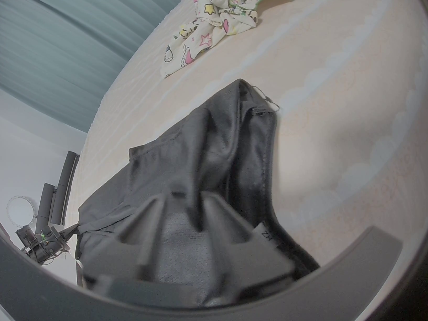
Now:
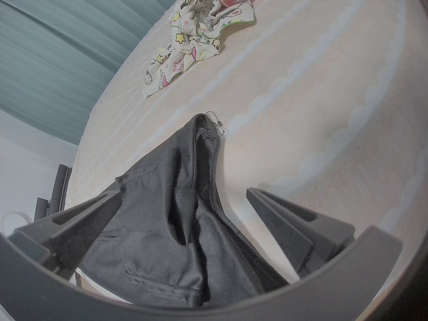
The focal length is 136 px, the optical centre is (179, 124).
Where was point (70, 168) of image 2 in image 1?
[78, 155]
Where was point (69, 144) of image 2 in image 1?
[78, 131]
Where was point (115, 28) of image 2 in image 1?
[129, 15]
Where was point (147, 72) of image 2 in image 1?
[168, 48]
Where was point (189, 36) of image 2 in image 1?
[219, 9]
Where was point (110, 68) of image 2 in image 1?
[123, 56]
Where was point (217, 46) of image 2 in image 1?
[255, 18]
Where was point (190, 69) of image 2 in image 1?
[219, 44]
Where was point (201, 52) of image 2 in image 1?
[234, 24]
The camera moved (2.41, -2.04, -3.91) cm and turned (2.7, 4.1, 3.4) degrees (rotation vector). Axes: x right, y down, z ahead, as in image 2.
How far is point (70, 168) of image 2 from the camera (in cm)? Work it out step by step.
Same point in image 1: (78, 155)
Lens distortion: too large to triangulate
Depth ≈ 186.7 cm
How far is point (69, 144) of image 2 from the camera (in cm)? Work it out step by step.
Same point in image 1: (78, 131)
Lens distortion: too large to triangulate
Depth ≈ 205.9 cm
